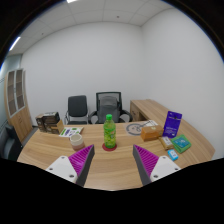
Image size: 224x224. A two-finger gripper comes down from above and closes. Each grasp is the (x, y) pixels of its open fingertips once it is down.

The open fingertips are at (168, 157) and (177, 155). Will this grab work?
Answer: Yes

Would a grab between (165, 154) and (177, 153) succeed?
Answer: Yes

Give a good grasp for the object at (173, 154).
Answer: [[167, 157], [177, 154]]

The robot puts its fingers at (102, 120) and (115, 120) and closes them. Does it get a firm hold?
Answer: Yes

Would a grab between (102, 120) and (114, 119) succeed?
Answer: Yes

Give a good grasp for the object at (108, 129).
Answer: [[103, 121], [114, 120]]

